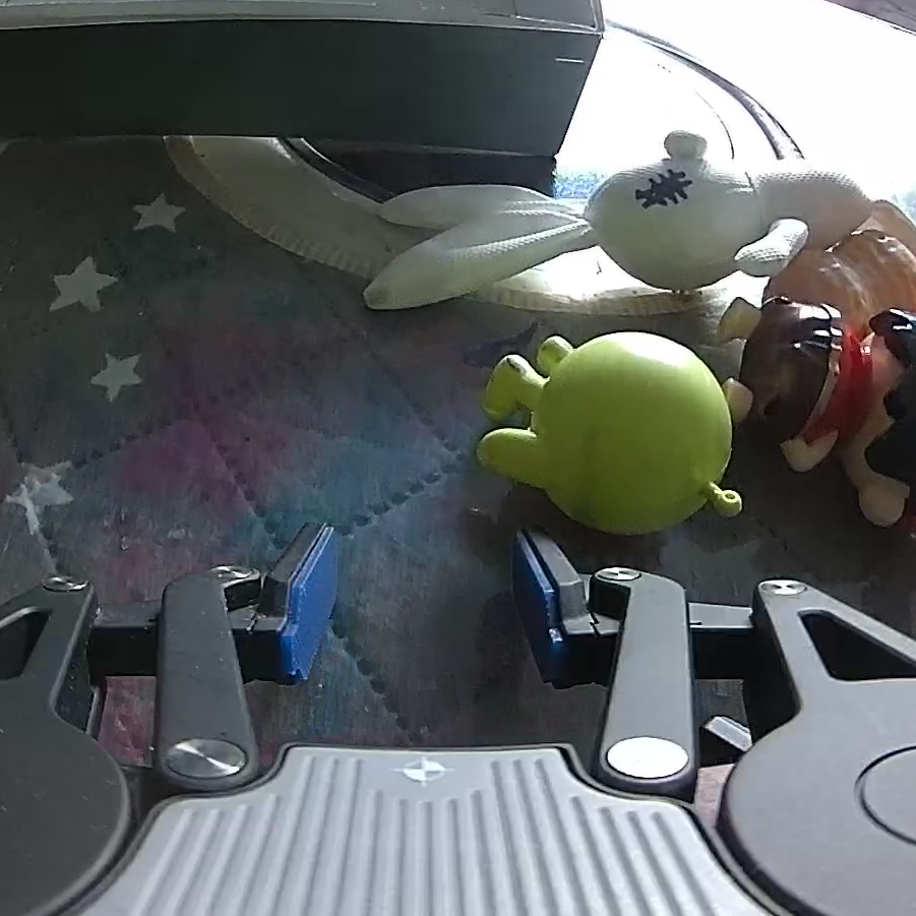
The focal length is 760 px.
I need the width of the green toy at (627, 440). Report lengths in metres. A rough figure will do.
Approximately 0.06 metres.

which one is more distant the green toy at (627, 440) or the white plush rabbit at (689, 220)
It would be the white plush rabbit.

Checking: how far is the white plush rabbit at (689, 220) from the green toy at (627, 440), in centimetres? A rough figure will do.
About 10 centimetres apart.

